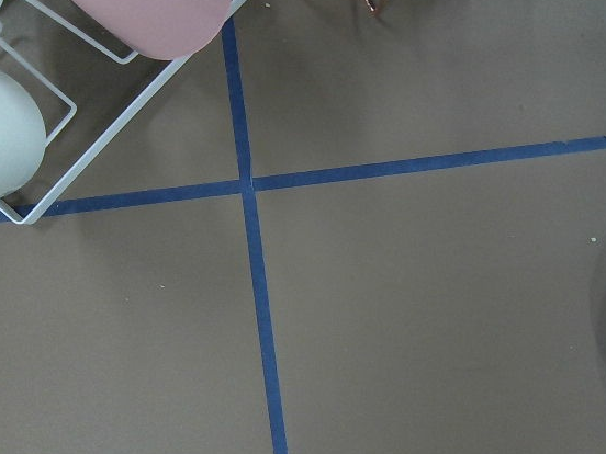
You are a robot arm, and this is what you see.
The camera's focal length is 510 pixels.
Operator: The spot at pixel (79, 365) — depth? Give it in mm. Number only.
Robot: 360
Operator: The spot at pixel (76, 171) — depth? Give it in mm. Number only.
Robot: 358
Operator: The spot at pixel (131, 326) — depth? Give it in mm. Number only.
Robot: 361
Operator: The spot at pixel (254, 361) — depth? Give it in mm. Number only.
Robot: 363
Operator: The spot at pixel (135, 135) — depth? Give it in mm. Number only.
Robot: 361
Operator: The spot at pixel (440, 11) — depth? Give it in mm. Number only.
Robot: 365
